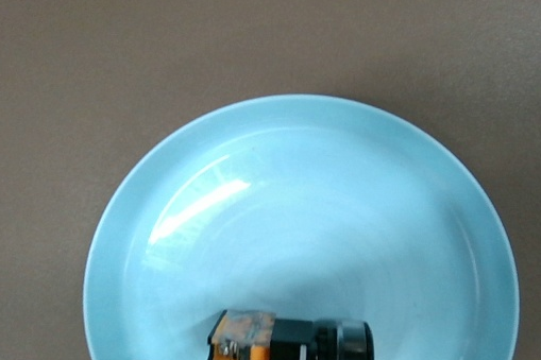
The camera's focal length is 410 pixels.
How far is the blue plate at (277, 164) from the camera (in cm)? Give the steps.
Physical span ≈ 18.3 cm
Edges: (83, 288), (518, 288)
Span in the image = 518 − 83 = 435 px
Distance from the camera = focal length × physical span / span in the image = 410 × 18.3 / 435 = 17.2 cm
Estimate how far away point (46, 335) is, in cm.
20.1
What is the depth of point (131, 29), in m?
0.179
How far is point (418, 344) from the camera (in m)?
0.192
